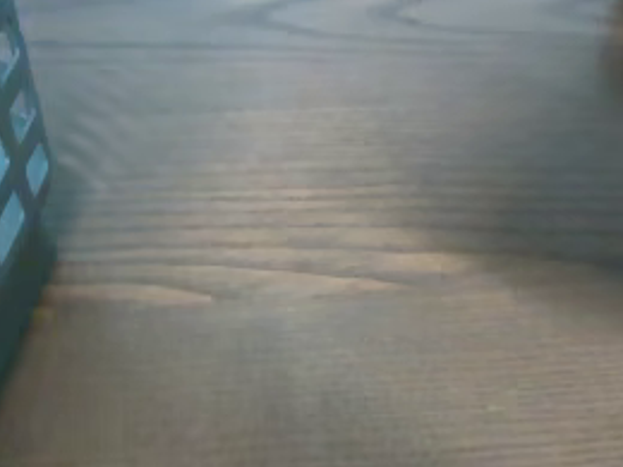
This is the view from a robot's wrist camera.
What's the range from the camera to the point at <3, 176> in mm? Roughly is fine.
279

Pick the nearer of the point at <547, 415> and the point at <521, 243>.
point at <547, 415>

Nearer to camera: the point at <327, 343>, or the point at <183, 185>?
point at <327, 343>

